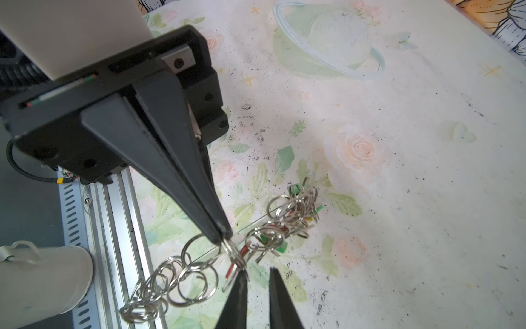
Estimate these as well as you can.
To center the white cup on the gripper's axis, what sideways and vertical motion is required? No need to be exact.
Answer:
27 cm left, then 14 cm down
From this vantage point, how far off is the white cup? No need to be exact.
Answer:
23 cm
